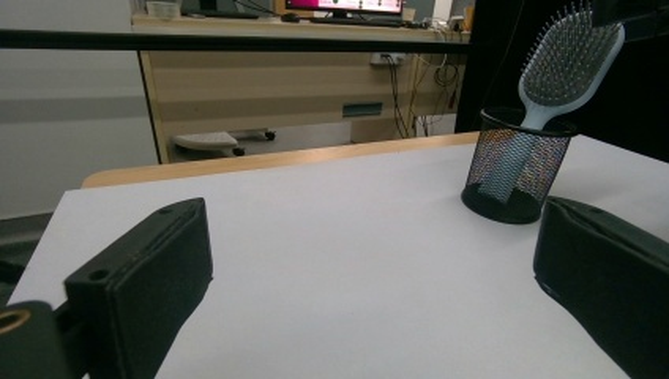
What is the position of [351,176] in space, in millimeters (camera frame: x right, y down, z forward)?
(20, -17, 425)

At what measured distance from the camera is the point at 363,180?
415 millimetres

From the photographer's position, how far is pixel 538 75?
354 mm

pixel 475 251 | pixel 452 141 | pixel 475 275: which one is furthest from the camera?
pixel 452 141

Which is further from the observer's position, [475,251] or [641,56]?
[641,56]

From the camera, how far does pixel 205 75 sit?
4.241 ft

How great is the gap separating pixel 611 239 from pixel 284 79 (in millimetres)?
1461

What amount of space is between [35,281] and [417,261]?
0.282 metres

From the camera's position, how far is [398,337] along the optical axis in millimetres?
215

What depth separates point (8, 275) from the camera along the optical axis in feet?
3.348

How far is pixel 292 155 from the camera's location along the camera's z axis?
523 mm

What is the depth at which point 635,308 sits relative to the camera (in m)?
0.066

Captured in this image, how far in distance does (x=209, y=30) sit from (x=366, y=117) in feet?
2.621

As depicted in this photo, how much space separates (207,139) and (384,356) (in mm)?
1866

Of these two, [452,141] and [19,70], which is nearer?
[452,141]

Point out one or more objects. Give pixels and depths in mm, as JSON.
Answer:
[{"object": "cup", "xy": [515, 168], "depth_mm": 325}]

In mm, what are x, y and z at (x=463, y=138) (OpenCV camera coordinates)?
(244, -99, 654)

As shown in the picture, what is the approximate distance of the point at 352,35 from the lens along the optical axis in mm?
1383
